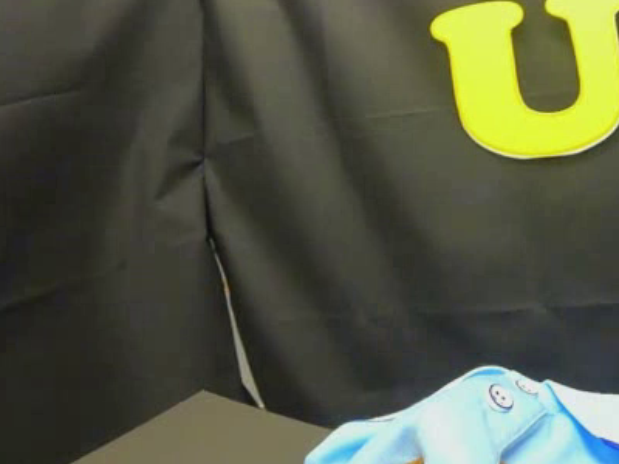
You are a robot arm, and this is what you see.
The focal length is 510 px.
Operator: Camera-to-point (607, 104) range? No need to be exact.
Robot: 0.64 metres
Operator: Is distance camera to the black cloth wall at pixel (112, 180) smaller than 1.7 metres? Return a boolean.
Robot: true
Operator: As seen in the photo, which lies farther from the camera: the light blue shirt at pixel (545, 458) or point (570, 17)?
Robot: point (570, 17)
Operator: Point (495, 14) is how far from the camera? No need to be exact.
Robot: 0.72 metres
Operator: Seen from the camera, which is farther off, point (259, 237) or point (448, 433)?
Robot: point (259, 237)
